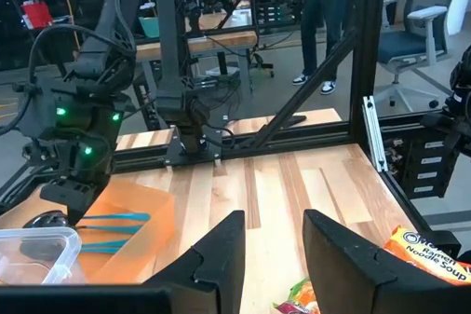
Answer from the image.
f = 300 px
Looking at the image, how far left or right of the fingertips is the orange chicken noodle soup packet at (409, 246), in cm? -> Right: 19.7cm
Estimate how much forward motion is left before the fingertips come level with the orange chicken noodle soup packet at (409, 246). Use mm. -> 239mm
